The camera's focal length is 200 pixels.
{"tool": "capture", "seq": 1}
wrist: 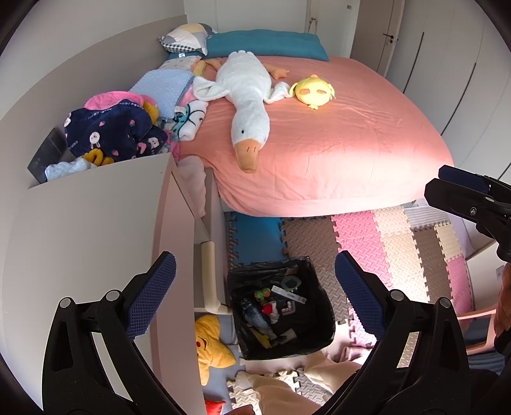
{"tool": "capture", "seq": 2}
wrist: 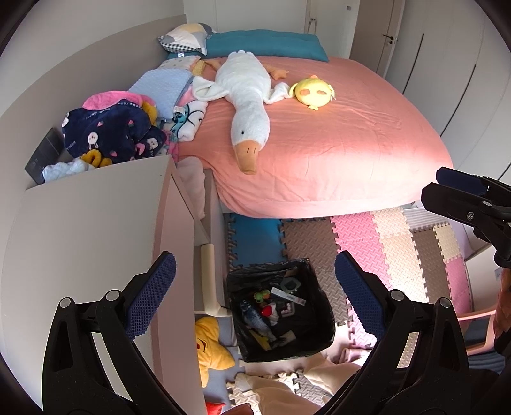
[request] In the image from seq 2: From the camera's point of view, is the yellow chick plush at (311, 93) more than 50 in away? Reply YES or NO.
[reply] NO
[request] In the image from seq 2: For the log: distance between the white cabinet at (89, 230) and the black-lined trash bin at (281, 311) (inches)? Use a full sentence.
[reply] The white cabinet at (89, 230) and the black-lined trash bin at (281, 311) are 30.8 in apart.
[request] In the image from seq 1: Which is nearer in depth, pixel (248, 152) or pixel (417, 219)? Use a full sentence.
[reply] Comparing pixel (248, 152) with pixel (417, 219), the nearer to the camera is pixel (248, 152).
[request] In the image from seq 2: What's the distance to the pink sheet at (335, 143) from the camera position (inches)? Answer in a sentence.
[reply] The distance between the camera and the pink sheet at (335, 143) comes out to 28.5 in.
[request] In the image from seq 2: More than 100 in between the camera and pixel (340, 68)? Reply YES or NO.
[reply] NO
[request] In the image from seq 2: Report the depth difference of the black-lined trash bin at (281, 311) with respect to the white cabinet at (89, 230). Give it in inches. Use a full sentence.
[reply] The additional distance from the camera to the black-lined trash bin at (281, 311), beyond the white cabinet at (89, 230), is 22.1 in.
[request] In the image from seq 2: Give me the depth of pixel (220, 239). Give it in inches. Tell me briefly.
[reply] The distance from the camera to pixel (220, 239) is 29.4 in.
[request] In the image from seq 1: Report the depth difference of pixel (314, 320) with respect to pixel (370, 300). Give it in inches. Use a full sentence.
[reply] The difference in camera distance, pixel (314, 320) minus pixel (370, 300), is 25.3 in.
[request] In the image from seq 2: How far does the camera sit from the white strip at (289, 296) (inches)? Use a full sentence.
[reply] Along the camera's viewing axis, the white strip at (289, 296) is 31.2 in out.
